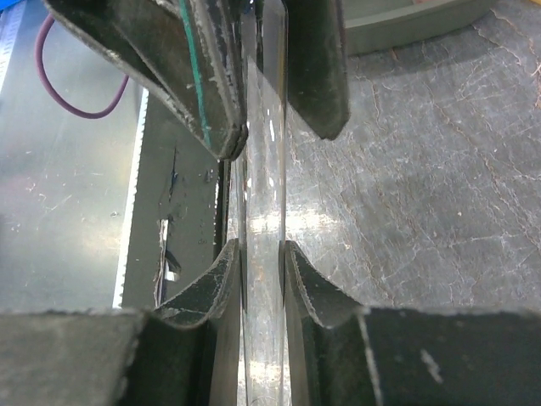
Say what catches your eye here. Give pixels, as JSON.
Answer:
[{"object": "thin clear rod", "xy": [264, 245]}]

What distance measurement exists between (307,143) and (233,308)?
0.27 metres

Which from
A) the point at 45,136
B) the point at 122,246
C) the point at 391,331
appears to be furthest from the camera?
the point at 45,136

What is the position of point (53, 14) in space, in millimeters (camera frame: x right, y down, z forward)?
(-67, -58, 102)

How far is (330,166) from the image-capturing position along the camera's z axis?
0.33 metres

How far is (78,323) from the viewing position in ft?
0.11

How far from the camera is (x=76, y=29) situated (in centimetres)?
10.1

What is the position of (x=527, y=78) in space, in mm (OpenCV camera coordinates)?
(224, -108, 287)

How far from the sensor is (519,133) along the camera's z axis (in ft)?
0.91

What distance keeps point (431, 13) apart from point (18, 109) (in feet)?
2.10

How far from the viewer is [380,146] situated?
0.32m

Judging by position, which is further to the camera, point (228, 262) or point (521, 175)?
point (521, 175)

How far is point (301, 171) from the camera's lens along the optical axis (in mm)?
340

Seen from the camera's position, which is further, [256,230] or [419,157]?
[419,157]

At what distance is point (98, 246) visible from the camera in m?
0.41

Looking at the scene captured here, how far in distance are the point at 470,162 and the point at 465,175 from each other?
12 millimetres

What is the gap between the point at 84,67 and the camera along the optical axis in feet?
1.74

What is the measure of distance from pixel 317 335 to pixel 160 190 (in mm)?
364
